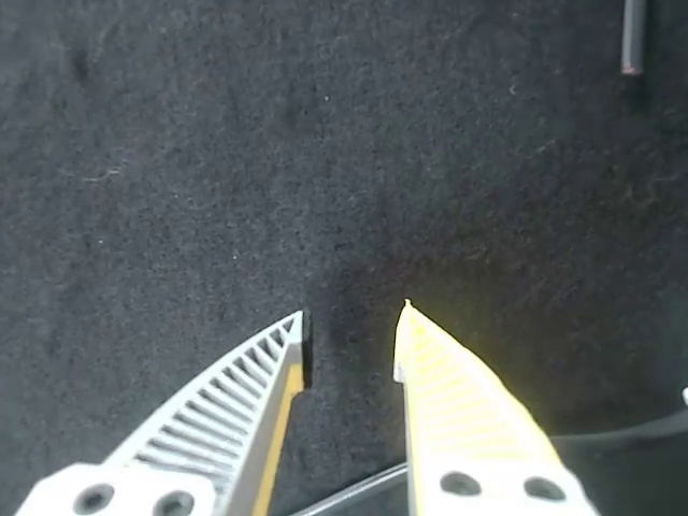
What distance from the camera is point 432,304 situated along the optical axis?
0.13 meters

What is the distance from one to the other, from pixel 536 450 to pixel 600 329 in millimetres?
51

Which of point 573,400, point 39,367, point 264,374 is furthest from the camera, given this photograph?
point 39,367

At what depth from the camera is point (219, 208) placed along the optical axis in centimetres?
13.5

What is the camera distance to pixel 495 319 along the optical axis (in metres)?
0.12

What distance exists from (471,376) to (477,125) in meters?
0.06

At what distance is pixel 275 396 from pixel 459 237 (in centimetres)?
5.9

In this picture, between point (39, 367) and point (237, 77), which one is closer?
point (237, 77)

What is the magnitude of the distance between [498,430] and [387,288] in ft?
0.17

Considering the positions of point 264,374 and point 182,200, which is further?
point 182,200

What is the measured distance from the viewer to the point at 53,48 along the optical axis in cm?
14.0

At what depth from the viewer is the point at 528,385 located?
12.3cm

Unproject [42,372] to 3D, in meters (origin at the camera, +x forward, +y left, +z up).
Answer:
(0.153, 0.091, -0.038)

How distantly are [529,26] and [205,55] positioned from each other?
8.1 centimetres

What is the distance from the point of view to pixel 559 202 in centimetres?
11.7

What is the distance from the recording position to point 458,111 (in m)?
0.12

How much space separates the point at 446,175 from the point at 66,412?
0.442 feet

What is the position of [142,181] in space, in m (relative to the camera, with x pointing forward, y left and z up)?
(0.139, 0.054, 0.020)

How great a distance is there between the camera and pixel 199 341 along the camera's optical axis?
0.461 feet

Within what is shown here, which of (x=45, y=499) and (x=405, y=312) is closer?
(x=45, y=499)

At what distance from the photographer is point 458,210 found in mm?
122

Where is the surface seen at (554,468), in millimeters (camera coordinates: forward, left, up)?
(76, -34, -34)

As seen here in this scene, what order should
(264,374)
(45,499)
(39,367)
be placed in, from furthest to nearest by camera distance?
(39,367)
(264,374)
(45,499)
